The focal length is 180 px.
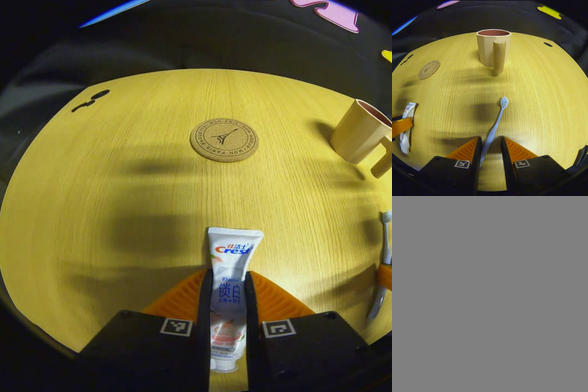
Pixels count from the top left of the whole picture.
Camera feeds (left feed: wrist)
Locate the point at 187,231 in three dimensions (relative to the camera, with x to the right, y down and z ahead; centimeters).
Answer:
(-0.9, 3.7, 15.9)

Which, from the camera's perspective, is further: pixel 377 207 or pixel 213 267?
pixel 377 207

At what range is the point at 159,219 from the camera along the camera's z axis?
0.166m

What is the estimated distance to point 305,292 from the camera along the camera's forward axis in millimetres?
120

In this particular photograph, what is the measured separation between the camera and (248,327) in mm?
66

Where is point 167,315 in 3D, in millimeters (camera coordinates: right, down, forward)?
(-20, 75, 77)

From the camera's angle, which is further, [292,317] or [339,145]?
[339,145]

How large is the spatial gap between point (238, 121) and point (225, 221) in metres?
0.175

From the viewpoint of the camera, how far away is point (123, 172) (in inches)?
7.75

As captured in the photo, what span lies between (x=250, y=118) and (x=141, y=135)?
0.163 m

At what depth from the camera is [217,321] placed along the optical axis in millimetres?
96

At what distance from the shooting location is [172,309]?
0.276ft

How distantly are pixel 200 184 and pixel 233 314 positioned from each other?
141 mm

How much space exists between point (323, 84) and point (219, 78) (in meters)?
0.359

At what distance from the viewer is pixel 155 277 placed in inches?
5.48

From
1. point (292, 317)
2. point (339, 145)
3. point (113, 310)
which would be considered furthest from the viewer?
point (339, 145)

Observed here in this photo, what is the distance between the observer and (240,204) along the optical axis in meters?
0.171
